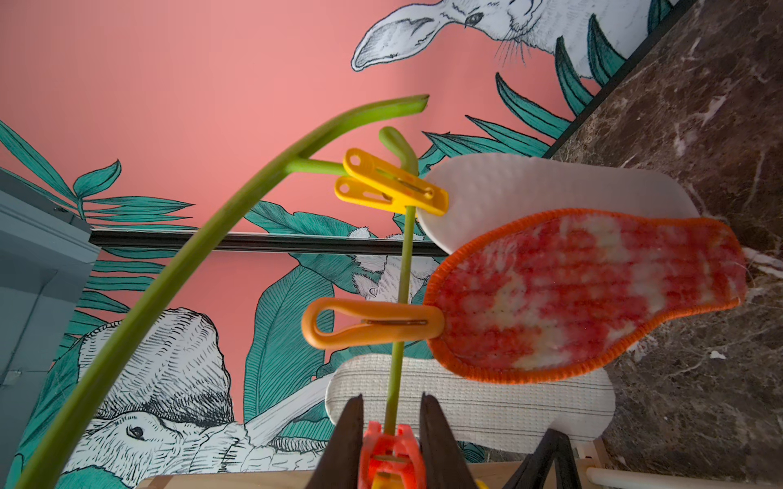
**Question:** What vertical jog, in the gripper's frame, puts the fingertips in line with the red peg at (392, 452)?
**Answer:** Down 4 millimetres

